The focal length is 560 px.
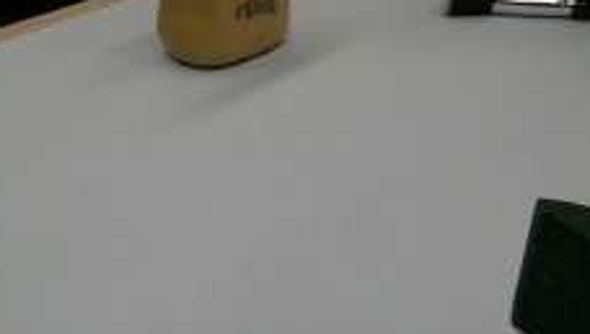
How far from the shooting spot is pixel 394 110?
0.301 metres

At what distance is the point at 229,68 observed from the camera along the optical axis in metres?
0.349

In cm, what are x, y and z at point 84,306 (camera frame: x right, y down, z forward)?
(-7.2, 4.8, 18.1)

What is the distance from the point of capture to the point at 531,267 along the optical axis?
9.7cm

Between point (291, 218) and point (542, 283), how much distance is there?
13.6 cm

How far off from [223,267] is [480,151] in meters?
0.133

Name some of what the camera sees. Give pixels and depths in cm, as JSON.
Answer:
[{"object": "brush", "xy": [575, 3], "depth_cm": 39.7}]

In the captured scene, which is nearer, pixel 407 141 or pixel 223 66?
pixel 407 141

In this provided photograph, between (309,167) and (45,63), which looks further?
(45,63)

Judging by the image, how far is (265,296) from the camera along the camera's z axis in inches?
7.42

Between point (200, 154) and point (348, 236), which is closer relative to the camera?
point (348, 236)

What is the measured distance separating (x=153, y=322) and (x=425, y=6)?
1.097ft

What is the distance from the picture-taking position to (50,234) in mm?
213

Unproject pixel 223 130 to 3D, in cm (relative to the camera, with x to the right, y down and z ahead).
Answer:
(-3.7, -1.8, 28.5)

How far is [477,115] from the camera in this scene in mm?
297

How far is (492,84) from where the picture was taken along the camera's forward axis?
1.071 ft

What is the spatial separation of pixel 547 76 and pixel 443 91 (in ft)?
0.193

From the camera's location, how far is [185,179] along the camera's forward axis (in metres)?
0.248
